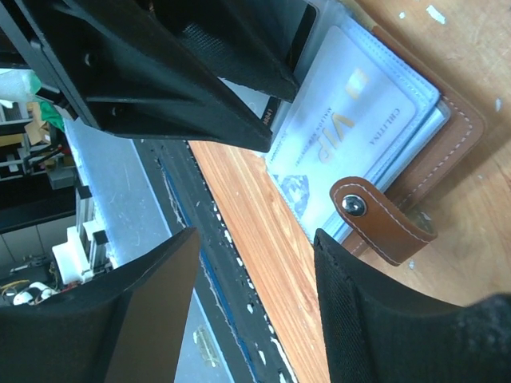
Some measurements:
Should an alarm that triggers when the brown wallet at <383, 217> is left of the gripper in the camera view stay silent? Yes.
To push the white credit card at <353, 111> aside, should the gripper travel along the right or left part of the frame? Right.
Which of the brown wallet at <383, 217> or the white credit card at <353, 111> survives longer if the picture is cropped upward from its bottom? The white credit card.
